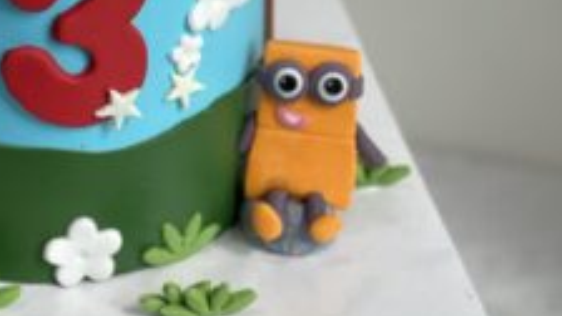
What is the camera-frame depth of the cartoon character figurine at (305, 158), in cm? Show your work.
Edge pixels: (320, 43), (293, 251)
Actual size across the view ≈ 7.4 cm
Size in pixels = sqrt((320 - 293)^2 + (251 - 43)^2) = 210 px
Focal length ≈ 2480 px
Distance from the camera = focal length * actual size / size in pixels = 2480 * 7.4 / 210 = 87.4 cm
